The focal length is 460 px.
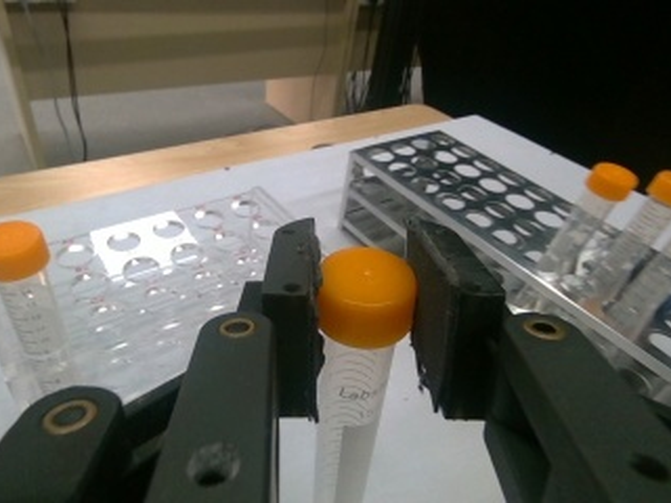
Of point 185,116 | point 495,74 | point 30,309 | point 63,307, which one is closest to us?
point 30,309

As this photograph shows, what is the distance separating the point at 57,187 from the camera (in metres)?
0.413

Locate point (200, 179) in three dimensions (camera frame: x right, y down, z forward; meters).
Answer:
(-0.127, -0.068, 0.421)

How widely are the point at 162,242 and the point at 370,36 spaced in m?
1.798

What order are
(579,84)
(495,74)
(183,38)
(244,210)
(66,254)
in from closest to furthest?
1. (66,254)
2. (244,210)
3. (579,84)
4. (495,74)
5. (183,38)

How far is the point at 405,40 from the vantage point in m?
1.484

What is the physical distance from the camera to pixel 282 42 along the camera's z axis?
163.4 centimetres

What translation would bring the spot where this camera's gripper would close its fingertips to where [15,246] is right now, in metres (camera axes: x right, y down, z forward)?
(-0.110, -0.009, 0.030)

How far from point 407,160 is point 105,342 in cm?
24.4

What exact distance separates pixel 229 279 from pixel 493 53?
4.290 ft

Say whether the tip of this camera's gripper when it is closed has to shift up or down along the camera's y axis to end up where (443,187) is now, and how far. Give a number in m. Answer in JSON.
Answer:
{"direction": "up", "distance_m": 0.052}

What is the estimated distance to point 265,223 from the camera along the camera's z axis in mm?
261

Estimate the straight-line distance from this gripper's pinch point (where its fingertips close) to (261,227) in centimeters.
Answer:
15.3

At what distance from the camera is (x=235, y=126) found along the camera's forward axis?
6.871 feet

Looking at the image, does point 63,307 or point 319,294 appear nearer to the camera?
point 319,294

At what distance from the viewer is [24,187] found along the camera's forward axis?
0.405 meters

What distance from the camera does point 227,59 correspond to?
1.563 m

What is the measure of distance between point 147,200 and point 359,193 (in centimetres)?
18.1

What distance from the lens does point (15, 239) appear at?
146 mm

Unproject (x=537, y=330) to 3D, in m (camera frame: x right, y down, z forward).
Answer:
(0.033, 0.013, 0.075)

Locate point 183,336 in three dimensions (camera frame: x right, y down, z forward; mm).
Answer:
(-71, 40, 209)

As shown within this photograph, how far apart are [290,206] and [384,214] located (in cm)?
10.2

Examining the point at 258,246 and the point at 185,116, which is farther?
the point at 185,116

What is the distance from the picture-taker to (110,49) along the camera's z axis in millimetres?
1333

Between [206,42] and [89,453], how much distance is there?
1658 mm

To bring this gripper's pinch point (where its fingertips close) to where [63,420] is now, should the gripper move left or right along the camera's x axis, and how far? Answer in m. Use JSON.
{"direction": "left", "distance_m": 0.039}
